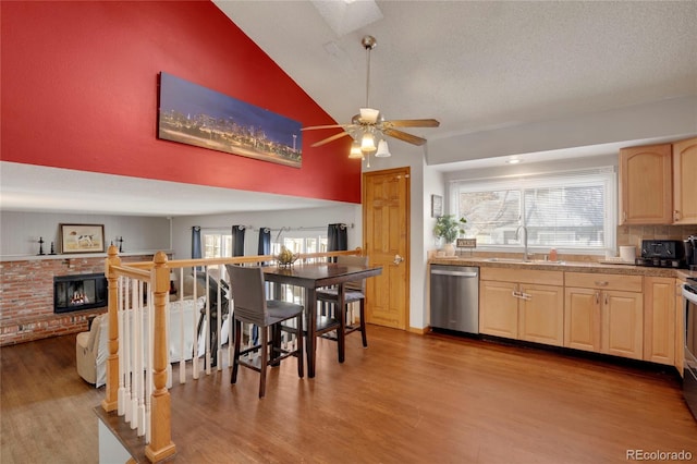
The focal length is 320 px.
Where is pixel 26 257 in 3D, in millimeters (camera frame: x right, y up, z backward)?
(-5542, -441, -5594)

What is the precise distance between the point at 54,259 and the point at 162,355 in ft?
19.4

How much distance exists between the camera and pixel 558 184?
4070 mm

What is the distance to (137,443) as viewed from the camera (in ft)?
6.51

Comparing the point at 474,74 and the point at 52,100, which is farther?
the point at 474,74

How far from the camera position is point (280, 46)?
10.8 feet

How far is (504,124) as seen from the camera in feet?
12.3

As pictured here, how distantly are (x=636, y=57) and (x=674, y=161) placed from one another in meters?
1.17

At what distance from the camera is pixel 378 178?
4613mm

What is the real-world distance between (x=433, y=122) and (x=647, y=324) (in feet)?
9.43

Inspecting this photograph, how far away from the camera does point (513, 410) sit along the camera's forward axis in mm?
2404

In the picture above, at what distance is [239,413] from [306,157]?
267 centimetres

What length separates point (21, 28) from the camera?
1.87 metres

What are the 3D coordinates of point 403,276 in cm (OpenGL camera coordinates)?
(75, -60, -441)

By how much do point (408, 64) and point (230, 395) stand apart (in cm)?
332

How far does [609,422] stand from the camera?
7.40 feet

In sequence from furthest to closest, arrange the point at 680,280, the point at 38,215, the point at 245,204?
the point at 38,215
the point at 245,204
the point at 680,280

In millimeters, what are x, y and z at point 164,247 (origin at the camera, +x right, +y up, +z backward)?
(-4594, -395, -8133)

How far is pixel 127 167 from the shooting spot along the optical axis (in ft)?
7.76

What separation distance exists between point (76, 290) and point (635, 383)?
8.35m

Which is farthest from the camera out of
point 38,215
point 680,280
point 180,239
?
point 180,239

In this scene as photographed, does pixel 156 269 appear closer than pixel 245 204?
Yes

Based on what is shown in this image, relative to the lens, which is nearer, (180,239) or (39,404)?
(39,404)
